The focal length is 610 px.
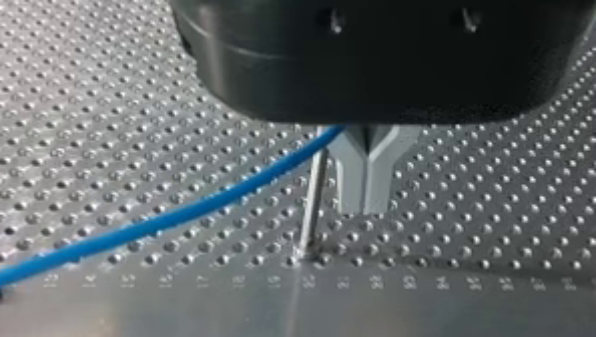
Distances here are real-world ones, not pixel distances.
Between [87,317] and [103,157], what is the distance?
0.13 m

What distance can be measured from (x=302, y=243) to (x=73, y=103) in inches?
8.43

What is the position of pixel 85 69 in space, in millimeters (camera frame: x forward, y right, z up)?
(488, -167, 78)

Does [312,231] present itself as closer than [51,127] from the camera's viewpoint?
Yes

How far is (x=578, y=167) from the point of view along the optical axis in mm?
456

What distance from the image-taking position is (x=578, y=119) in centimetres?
50.6

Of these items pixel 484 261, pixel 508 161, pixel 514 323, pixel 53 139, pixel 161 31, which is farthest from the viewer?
pixel 161 31

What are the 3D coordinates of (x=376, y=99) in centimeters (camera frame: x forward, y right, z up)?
(8.7, 1.1, 1.0)

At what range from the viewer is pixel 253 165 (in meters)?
0.42

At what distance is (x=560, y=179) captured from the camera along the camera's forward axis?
1.453 ft

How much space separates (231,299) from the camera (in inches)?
13.16

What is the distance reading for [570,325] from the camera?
1.126ft

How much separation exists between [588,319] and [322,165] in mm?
181

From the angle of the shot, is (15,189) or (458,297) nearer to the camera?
(458,297)

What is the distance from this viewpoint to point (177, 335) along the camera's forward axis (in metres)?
0.32

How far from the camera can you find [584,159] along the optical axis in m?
0.46

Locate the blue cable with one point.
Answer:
[135, 233]

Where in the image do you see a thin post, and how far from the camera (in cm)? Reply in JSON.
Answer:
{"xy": [314, 199], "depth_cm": 33.8}

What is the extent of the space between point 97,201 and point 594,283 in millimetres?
310
